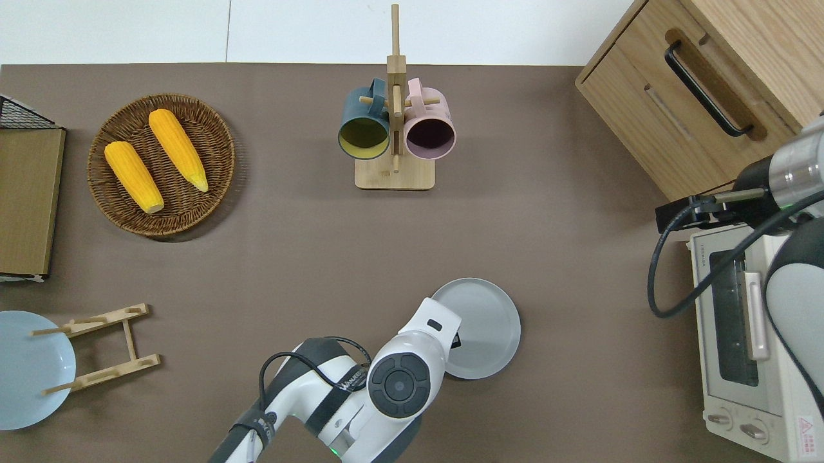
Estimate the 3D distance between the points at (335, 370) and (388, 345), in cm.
7.6
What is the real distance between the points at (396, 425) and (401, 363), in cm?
7.0
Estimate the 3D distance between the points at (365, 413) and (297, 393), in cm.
8.5
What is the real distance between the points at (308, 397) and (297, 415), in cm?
3.6
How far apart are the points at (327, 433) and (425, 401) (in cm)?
13.2
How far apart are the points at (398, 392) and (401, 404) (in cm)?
1.2
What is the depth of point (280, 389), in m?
0.51
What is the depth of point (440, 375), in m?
0.53
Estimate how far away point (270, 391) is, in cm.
50.3
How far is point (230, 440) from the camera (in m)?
0.45
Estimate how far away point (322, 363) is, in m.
0.54
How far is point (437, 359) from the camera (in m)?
0.54
